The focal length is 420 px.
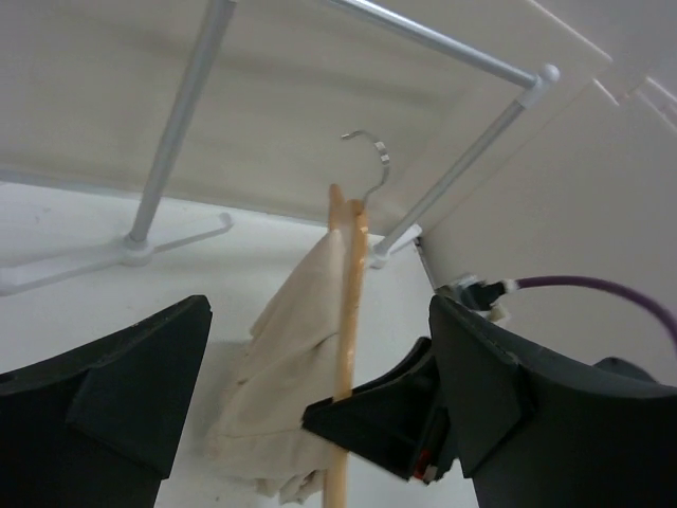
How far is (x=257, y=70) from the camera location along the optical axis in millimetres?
598

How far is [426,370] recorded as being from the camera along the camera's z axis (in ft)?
0.960

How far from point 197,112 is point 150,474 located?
62.3cm

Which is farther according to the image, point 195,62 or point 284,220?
point 284,220

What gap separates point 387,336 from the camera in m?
0.841

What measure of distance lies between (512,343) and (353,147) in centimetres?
71.7

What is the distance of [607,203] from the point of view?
74.6 centimetres

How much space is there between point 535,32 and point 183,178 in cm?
64.3

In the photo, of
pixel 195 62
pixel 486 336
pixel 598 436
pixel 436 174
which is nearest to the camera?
pixel 598 436

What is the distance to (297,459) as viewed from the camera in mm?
392

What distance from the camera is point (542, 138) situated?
2.824 ft

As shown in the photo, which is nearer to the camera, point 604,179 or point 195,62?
point 195,62

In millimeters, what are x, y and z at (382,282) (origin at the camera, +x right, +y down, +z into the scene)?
(91, 49, 926)

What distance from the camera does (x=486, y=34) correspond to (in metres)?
0.647

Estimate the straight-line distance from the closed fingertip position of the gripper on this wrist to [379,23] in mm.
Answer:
393

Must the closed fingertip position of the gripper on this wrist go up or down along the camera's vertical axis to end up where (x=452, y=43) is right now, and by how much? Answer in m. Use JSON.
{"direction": "up", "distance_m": 0.272}

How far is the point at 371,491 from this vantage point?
0.641 metres

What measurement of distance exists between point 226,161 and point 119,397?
2.265ft

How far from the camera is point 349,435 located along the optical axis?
0.292 meters

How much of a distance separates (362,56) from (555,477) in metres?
0.649

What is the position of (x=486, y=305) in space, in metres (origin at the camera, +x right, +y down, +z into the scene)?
(0.114, 0.036, 0.326)

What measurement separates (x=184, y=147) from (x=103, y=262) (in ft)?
0.736

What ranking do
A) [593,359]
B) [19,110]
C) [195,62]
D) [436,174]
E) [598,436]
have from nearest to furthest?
[598,436] < [195,62] < [19,110] < [593,359] < [436,174]

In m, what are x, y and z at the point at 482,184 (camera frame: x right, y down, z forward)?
(0.335, -0.178, 0.978)

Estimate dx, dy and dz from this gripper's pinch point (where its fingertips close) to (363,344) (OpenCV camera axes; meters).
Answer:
(0.048, 0.146, 0.646)

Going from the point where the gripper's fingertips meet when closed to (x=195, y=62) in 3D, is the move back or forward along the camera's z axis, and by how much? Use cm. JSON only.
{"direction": "forward", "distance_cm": 25.9}

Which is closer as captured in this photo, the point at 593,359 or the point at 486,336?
the point at 486,336
